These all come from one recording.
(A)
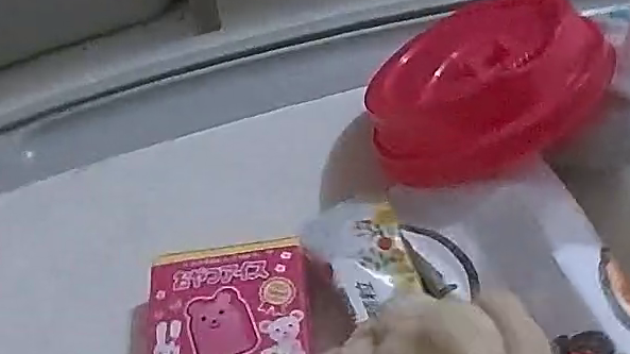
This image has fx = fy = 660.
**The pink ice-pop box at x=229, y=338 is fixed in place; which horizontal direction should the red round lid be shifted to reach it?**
left

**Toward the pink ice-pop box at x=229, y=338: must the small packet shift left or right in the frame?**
left

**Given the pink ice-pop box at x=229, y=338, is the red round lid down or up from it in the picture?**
up

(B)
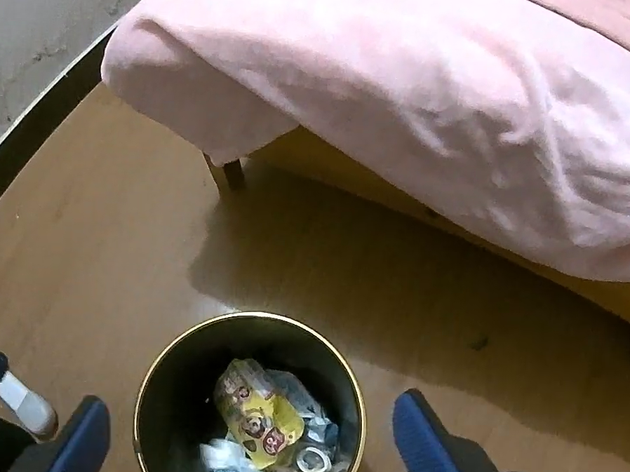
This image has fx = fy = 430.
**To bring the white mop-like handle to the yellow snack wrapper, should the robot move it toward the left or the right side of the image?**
right

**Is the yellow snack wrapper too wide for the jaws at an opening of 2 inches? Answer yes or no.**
yes

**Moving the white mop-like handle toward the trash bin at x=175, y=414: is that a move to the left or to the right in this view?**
right

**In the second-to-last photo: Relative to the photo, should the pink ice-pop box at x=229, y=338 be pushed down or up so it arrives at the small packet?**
up

